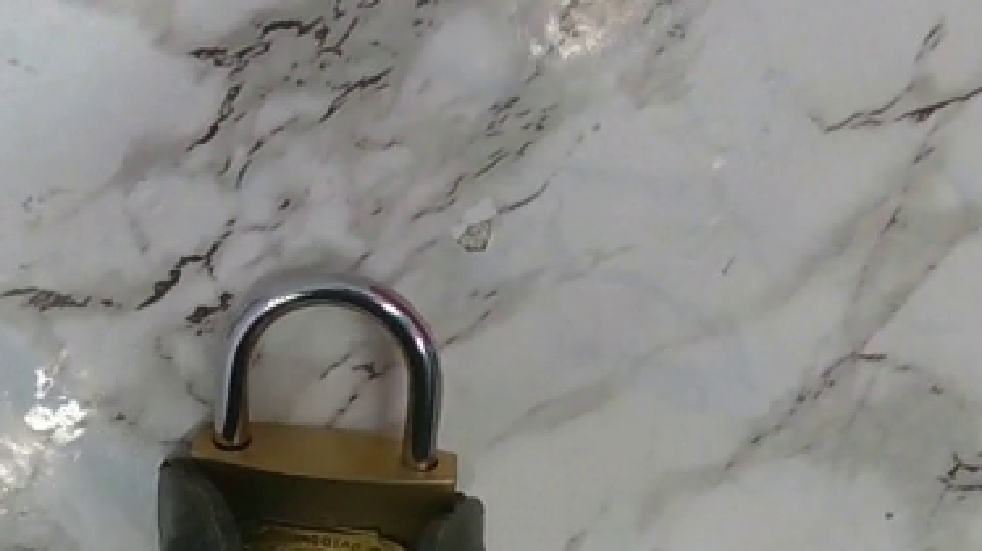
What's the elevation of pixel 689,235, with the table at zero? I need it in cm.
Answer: 0.0cm
